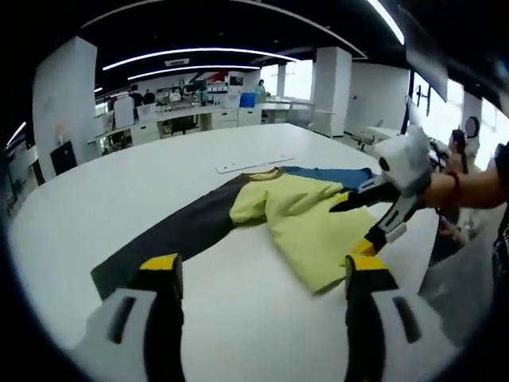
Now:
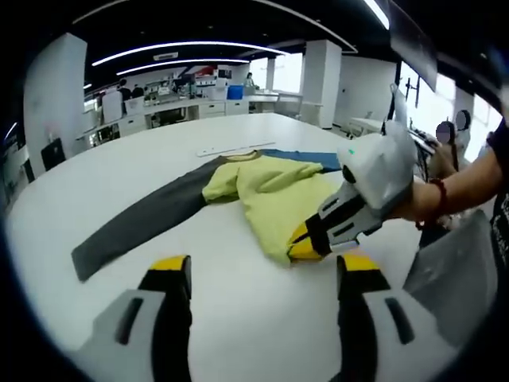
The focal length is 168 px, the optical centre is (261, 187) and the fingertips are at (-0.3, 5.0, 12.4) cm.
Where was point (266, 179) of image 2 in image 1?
[293, 201]
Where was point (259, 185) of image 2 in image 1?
[287, 208]
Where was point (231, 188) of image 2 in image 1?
[258, 211]
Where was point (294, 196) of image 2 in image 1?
[319, 218]
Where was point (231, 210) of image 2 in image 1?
[260, 234]
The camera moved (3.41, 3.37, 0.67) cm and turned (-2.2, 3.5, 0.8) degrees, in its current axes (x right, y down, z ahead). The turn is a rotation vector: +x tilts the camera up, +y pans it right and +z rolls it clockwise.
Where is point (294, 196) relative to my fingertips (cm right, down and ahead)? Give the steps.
In image 1: (319, 218)
Lens distortion: too large to triangulate
Depth ≈ 34.3 cm
Right of the camera = (x - centre x) × depth / focal length = (294 - 261) × 34.3 / 168 = 6.7 cm
Down from the camera = (y - centre y) × depth / focal length = (196 - 187) × 34.3 / 168 = 1.8 cm
From the fingertips = (right, down, depth) - fingertips = (6.7, 1.8, 34.3) - (-0.3, 5.0, 12.4) = (7.0, -3.2, 21.9) cm
Is that point where the fingertips would close? no
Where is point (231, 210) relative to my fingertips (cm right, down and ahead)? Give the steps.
In image 1: (260, 234)
Lens distortion: small
With the camera's turn undone = (260, 234) rotated by (2.2, -3.5, -0.8) degrees = (250, 227)
Disparity in x = 250 - 231 = 19 px
Pixels from centre = 250 - 261 = -11 px
Depth = (focal length × move right - pixels from centre × move ahead) / disparity = (168 × 3.41 - (-11) × 0.67) / 19 = (572.88 - (-7.37)) / 19 = 580.25 / 19 = 30.5 cm
Right of the camera = (x - centre x) × depth / focal length = (231 - 261) × 30.5 / 168 = -5.4 cm
Down from the camera = (y - centre y) × depth / focal length = (210 - 187) × 30.5 / 168 = 4.2 cm
From the fingertips = (right, down, depth) - fingertips = (-5.4, 4.2, 30.5) - (-0.3, 5.0, 12.4) = (-5.1, -0.8, 18.1) cm
Is that point where the fingertips would close? no
